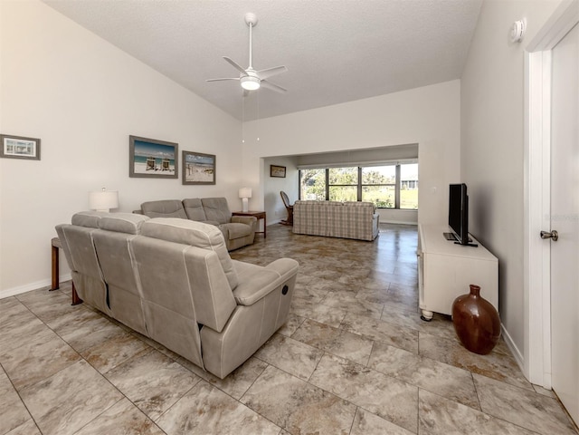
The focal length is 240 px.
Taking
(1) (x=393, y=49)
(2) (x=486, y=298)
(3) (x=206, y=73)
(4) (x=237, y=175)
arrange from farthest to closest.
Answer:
(4) (x=237, y=175) > (3) (x=206, y=73) > (1) (x=393, y=49) > (2) (x=486, y=298)

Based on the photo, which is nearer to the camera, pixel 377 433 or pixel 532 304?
pixel 377 433

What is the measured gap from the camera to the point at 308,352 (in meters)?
1.65

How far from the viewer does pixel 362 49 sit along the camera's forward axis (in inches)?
136

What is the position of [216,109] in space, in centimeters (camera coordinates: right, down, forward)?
(-169, -251, 550)

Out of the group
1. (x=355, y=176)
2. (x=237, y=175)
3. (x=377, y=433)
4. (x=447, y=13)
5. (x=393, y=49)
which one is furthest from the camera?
(x=355, y=176)

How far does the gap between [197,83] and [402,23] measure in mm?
3571

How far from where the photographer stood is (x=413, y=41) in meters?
3.26

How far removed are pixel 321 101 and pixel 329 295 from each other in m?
4.21

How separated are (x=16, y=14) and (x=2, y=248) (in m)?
2.62

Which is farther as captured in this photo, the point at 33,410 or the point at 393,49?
the point at 393,49

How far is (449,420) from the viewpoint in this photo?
114 cm

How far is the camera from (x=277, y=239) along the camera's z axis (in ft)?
18.2

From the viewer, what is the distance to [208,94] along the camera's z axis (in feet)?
16.3

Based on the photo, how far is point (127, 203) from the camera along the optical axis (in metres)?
3.97

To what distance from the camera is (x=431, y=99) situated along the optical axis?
14.3ft

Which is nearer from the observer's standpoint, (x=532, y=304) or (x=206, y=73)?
(x=532, y=304)

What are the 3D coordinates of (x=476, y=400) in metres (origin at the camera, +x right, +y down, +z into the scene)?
(0.99, 0.96, 1.25)

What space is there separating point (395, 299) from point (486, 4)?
3.17m

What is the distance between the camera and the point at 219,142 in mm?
5691

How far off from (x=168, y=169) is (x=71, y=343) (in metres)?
3.40

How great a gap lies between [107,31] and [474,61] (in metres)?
4.93

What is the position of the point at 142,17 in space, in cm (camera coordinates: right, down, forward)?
(-190, -258, 306)
